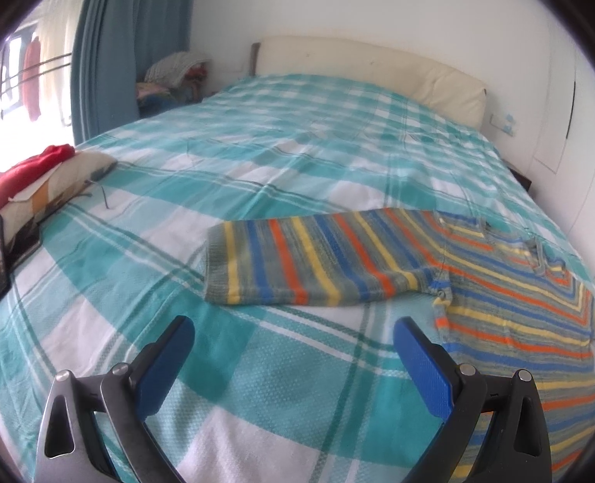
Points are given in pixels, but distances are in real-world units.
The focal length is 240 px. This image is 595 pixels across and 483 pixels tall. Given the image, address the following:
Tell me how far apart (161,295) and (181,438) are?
12.0cm

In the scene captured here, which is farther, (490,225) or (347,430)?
(490,225)

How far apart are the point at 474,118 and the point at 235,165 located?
1604 mm

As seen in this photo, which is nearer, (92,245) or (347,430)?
(347,430)

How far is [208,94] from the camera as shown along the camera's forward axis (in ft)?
5.766

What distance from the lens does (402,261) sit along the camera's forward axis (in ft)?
0.787

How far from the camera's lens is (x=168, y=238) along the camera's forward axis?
238 millimetres

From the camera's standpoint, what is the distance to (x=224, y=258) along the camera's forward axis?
0.735 feet

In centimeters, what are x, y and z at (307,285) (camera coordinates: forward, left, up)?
(20.7, -0.9, -3.9)

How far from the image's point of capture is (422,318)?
19.0 centimetres

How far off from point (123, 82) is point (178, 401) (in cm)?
194.5

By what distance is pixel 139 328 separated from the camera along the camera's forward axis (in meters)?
0.150

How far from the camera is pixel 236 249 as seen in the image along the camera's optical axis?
235 millimetres

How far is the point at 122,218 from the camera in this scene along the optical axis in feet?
0.853

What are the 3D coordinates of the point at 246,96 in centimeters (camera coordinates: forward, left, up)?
(123.1, 29.9, 88.1)

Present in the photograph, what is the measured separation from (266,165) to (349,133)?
45.3cm

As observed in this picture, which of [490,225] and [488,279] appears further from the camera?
[490,225]

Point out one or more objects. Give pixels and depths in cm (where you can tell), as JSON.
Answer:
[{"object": "small striped knit sweater", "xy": [489, 287], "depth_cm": 21.7}, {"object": "red garment", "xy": [27, 168]}]
